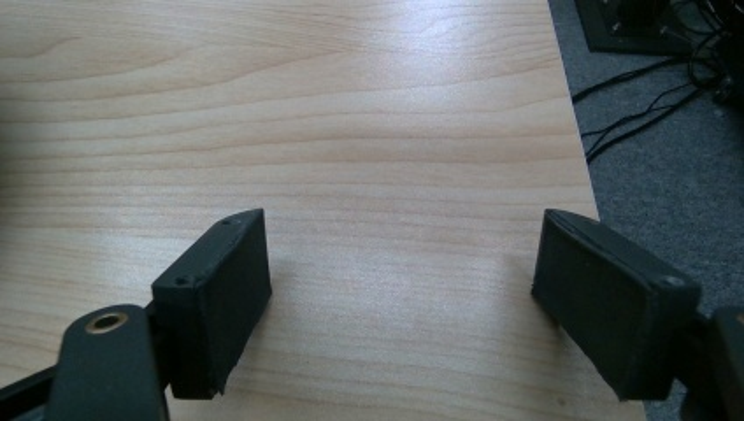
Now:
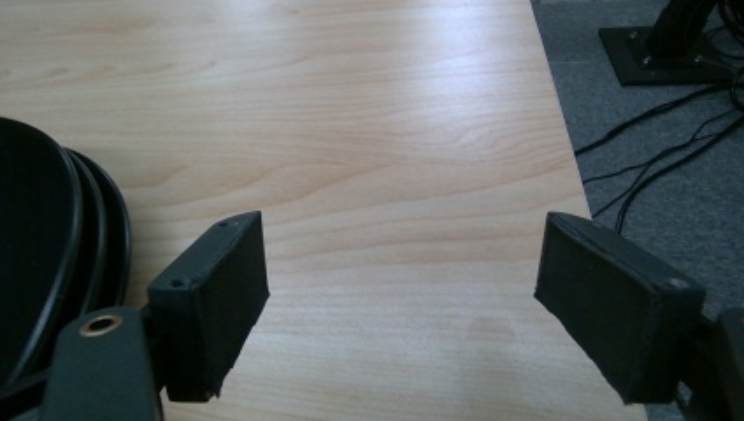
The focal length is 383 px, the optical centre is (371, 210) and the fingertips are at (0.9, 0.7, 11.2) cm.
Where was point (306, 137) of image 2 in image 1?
[238, 15]
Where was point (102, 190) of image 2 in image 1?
out of view
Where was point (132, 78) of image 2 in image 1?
out of view
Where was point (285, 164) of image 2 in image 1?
[208, 42]
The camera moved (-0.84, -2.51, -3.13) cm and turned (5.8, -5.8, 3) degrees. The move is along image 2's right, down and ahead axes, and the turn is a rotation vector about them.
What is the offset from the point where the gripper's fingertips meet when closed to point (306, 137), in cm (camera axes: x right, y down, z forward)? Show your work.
In image 1: (238, 15)
Lens distortion: small
With the camera's turn undone = (238, 15) rotated by (-5.8, 5.8, -3) degrees = (277, 72)
Parallax in y = 72 - 137 = -65 px
Pixels from centre = 72 - 210 = -138 px
Depth = (focal length * move down - pixels from centre * move ahead) / parallax = (383 * (-2.51) - (-138) * (-3.13)) / (-65) = (-961.33 - 431.94) / (-65) = -1393.27 / (-65) = 21.4 cm
Right of the camera = (x - centre x) * depth / focal length = (306 - 371) * 21.4 / 383 = -3.6 cm
Down from the camera = (y - centre y) * depth / focal length = (137 - 210) * 21.4 / 383 = -4.1 cm
Offset = (right, down, depth) - fingertips = (-3.6, -4.1, 21.4) - (0.9, 0.7, 11.2) = (-4.5, -4.8, 10.2) cm
Would closing now pinch that exact spot? no
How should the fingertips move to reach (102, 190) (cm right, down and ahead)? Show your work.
In image 1: out of view, so can't triangulate
Estimated depth ~ 15.9 cm
Right of the camera = (x - centre x) * depth / focal length = (102 - 371) * 15.9 / 383 = -11.2 cm
Down from the camera = (y - centre y) * depth / focal length = (190 - 210) * 15.9 / 383 = -0.8 cm
Offset = (right, down, depth) - fingertips = (-11.2, -0.8, 15.9) - (0.9, 0.7, 11.2) = (-12.1, -1.5, 4.7) cm
Would closing now pinch that exact spot? no
